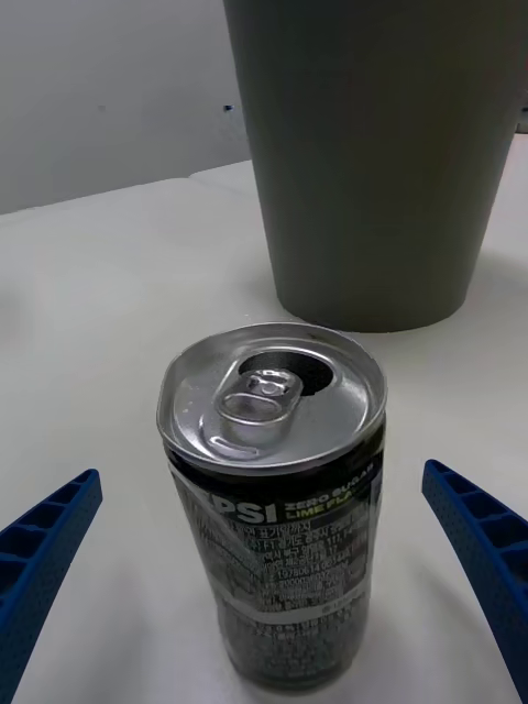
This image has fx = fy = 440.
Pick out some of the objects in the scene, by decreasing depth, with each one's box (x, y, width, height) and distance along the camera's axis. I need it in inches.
1. dark gray bin: [224, 0, 304, 331]; 8.9 in
2. black soda can: [157, 323, 229, 367]; 3.4 in

